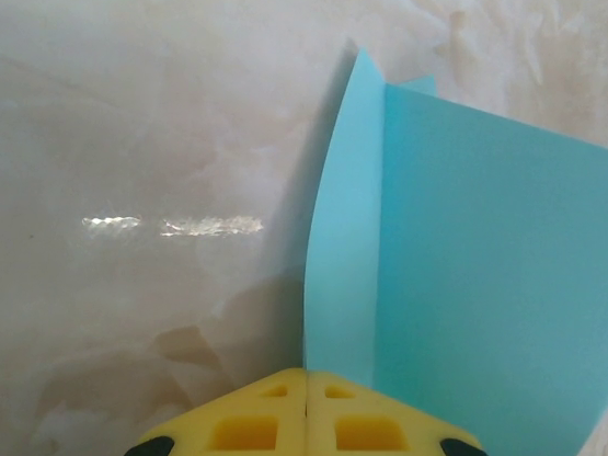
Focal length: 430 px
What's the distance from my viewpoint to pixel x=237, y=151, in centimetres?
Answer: 9.3
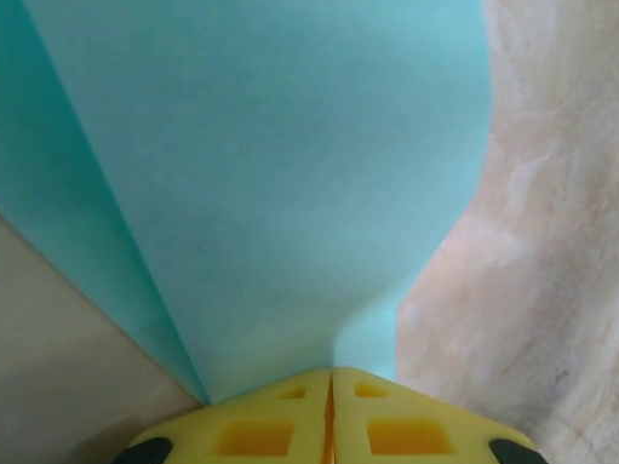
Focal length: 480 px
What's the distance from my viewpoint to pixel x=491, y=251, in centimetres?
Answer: 12.5
